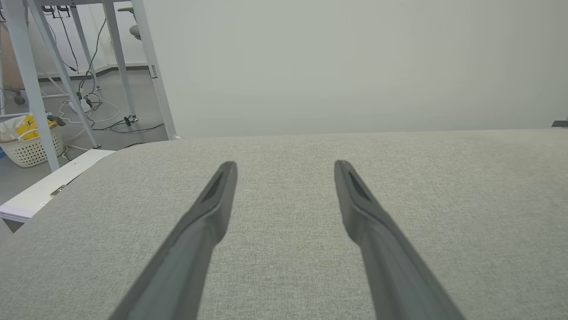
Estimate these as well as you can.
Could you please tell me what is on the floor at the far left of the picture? It is a light-coloured basket with some things in it, including something yellow.
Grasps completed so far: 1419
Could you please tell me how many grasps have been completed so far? So far, 1419 grasps have been completed.
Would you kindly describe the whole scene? Two grey gripper fingers reach out over a wide, empty surface covered in grey fabric, with a plain pale panel behind it. To the left, there are pale metal legs, loose cables and some items on a grey floor.
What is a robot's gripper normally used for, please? Grasping and holding objects.
How much distance separates the camera from the point at (x=63, y=241)? 26.9 cm
